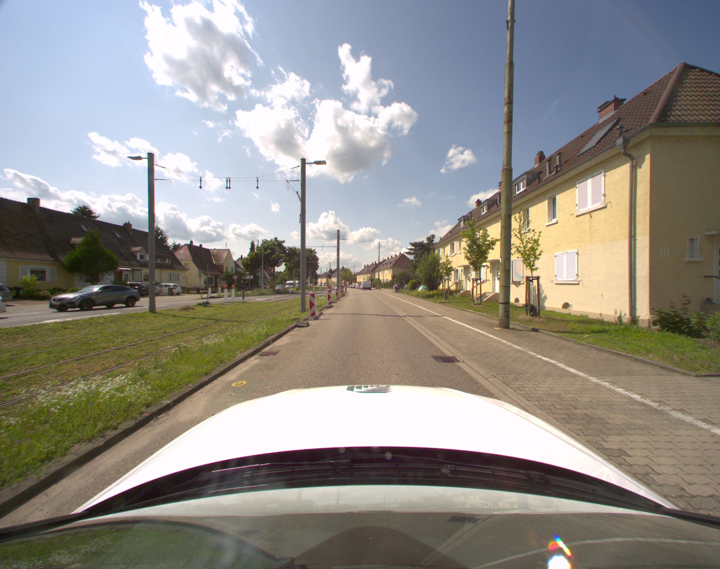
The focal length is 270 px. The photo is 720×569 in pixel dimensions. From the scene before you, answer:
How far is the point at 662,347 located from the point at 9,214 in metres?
45.7

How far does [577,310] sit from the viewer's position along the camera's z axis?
11.7 metres

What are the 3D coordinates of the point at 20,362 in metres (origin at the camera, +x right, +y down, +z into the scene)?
(-7.29, 1.66, 5.71)

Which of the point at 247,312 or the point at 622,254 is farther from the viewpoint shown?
the point at 247,312

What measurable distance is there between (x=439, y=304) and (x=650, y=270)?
10589 millimetres

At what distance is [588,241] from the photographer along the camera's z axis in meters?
11.1

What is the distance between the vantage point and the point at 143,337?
8.48 metres

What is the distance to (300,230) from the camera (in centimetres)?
1492

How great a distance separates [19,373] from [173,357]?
2513 millimetres

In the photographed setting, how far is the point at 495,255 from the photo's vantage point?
1921cm

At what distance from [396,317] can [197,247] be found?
58898 mm

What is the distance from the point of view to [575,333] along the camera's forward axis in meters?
7.89

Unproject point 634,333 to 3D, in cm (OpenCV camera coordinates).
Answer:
(700, 130, 701)

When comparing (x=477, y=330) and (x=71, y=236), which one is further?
(x=71, y=236)

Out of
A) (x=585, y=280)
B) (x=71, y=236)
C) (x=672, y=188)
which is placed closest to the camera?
(x=672, y=188)

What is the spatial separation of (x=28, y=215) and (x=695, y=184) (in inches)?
1922

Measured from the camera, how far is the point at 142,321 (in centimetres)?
1209

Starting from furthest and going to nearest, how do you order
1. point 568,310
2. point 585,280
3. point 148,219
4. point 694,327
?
point 148,219, point 568,310, point 585,280, point 694,327

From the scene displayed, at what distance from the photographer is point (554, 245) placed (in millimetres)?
13164

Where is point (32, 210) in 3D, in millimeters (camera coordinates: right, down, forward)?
(-34657, -7444, 28118)

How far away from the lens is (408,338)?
24.1ft

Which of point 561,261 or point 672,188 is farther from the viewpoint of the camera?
point 561,261

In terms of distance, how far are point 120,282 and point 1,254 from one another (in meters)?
8.11
